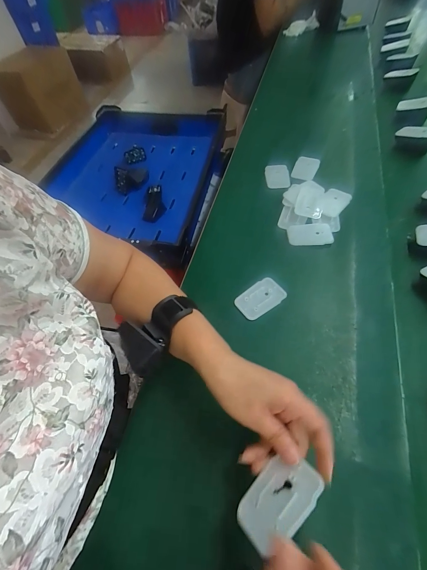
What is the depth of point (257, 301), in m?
0.380
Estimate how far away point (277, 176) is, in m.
0.520
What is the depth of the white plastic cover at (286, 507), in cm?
21.8
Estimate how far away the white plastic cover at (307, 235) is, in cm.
43.6
